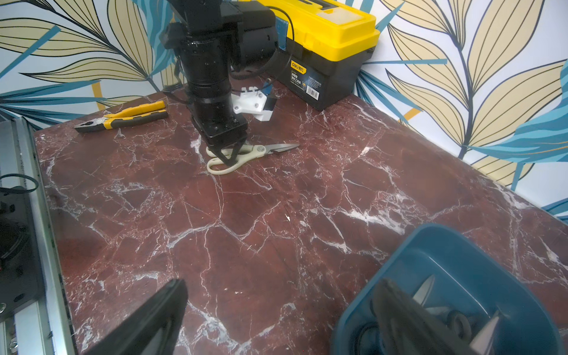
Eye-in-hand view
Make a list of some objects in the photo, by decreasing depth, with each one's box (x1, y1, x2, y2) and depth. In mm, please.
1. yellow black pliers: [75, 100, 168, 133], 470 mm
2. yellow black toolbox: [258, 0, 380, 110], 418 mm
3. blue plastic bin: [330, 224, 565, 355], 283 mm
4. scissors: [413, 275, 500, 355], 256 mm

